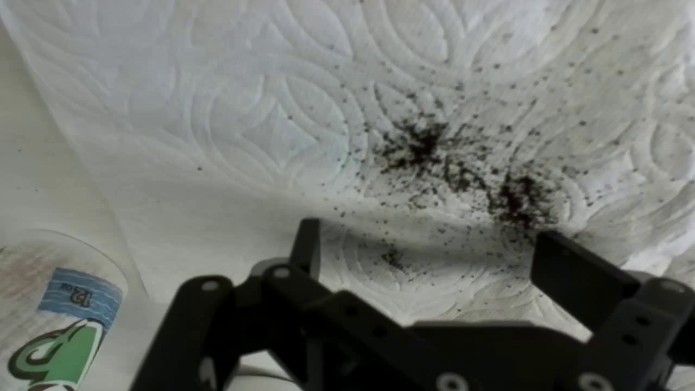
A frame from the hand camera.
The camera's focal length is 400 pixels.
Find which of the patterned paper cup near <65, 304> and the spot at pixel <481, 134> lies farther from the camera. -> the patterned paper cup near <65, 304>
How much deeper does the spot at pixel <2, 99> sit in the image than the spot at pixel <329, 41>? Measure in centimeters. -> about 3.2 centimetres
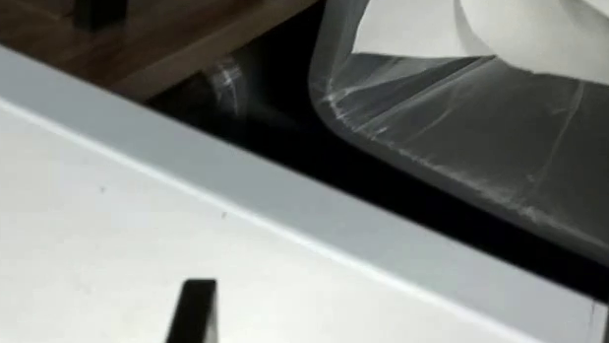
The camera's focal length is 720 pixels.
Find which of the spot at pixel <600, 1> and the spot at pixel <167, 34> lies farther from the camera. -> the spot at pixel <600, 1>
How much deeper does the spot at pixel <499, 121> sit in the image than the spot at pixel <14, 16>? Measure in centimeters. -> about 21.0 centimetres
